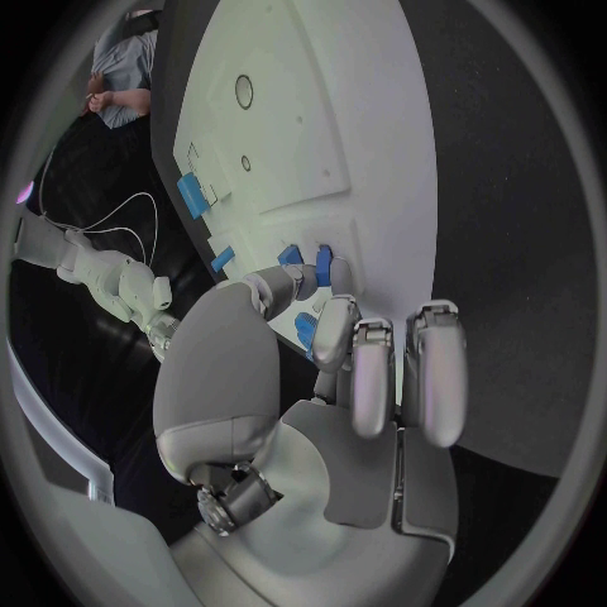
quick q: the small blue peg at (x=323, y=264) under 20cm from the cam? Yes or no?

Yes.

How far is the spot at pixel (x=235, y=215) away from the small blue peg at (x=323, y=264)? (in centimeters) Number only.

15.5

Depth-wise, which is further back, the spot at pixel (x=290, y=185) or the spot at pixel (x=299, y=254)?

spot at pixel (x=299, y=254)

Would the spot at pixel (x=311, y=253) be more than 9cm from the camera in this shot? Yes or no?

Yes.

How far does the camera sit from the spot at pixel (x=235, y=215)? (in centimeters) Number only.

20.7

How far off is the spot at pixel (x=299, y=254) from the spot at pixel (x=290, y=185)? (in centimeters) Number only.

5.0

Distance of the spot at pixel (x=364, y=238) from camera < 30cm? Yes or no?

Yes.

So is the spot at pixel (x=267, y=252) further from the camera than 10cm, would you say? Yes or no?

Yes.

